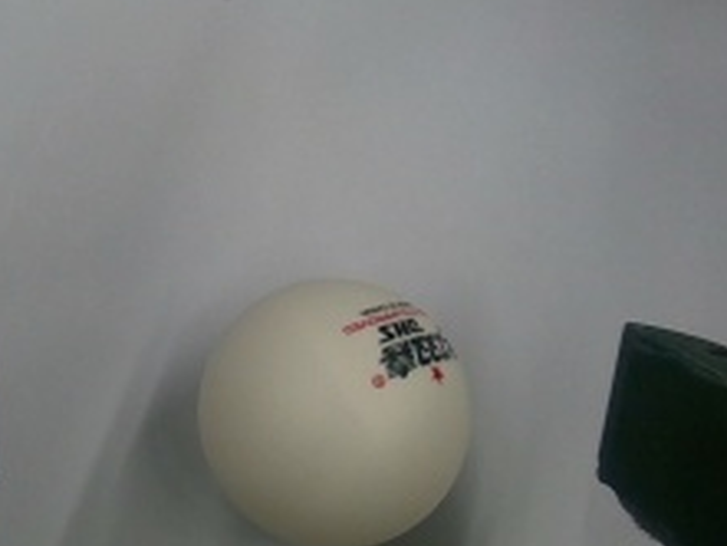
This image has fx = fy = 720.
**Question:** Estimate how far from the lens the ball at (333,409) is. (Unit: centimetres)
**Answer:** 9.1

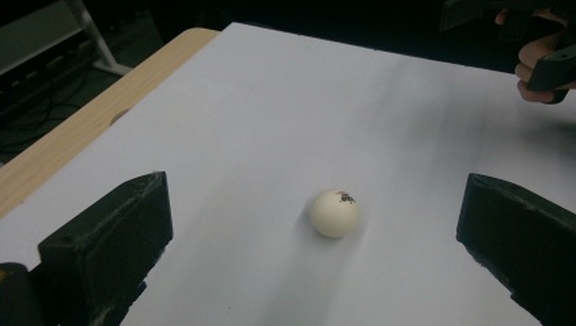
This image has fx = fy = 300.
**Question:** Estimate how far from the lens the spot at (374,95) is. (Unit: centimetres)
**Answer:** 37.2

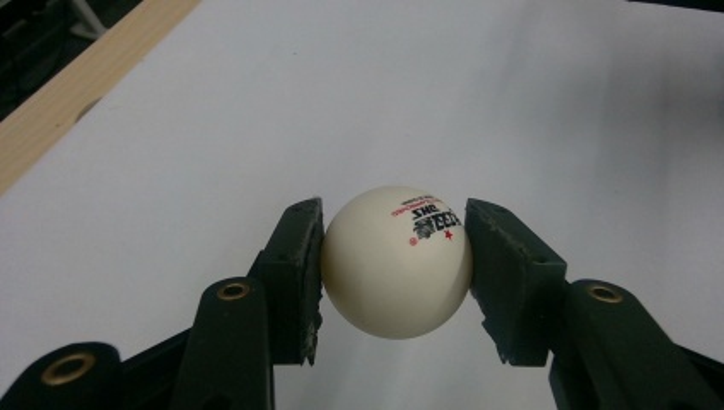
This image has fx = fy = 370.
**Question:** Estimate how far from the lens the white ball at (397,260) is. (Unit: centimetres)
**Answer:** 7.2

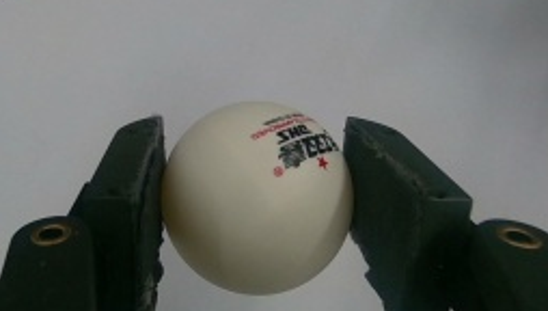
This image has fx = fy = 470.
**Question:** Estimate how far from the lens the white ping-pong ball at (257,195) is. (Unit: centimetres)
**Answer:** 7.3

